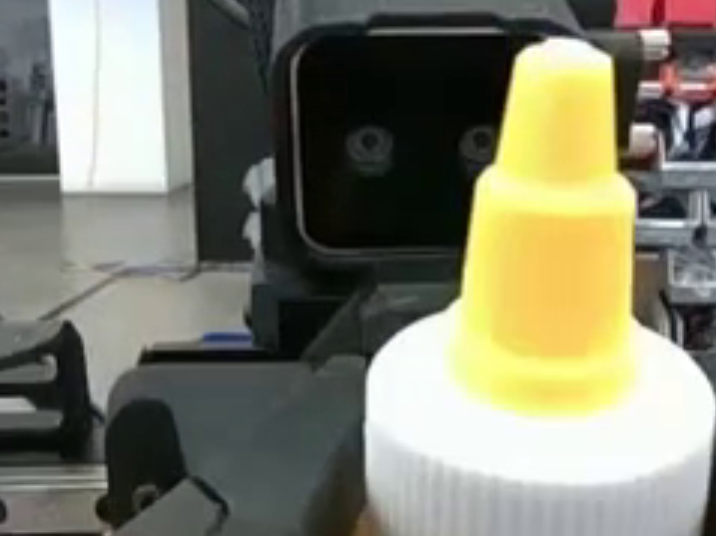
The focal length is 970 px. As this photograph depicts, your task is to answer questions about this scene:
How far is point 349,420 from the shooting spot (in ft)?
0.291

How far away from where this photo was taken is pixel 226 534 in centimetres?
6.7

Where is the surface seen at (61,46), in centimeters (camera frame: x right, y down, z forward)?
(-158.4, -119.1, 521.7)

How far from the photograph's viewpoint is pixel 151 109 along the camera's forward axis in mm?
5244

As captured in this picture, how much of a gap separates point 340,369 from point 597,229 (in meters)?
0.038

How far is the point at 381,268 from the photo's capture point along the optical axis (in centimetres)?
17.0

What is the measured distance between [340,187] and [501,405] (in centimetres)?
9.2

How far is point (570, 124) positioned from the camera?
0.071 m

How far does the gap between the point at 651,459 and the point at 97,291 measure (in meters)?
4.467

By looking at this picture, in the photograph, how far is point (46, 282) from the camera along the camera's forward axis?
173.17 inches

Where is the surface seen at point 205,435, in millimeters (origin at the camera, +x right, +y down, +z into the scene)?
(-21, 23, 134)

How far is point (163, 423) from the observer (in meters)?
0.136

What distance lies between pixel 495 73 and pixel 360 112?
0.022 m

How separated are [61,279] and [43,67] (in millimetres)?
1499

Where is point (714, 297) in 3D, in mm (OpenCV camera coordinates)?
(776, 64, 2085)

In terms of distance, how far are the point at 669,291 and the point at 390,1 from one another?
2.069 m

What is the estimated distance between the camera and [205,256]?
484.5 cm

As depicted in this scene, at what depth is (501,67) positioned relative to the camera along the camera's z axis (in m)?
0.153
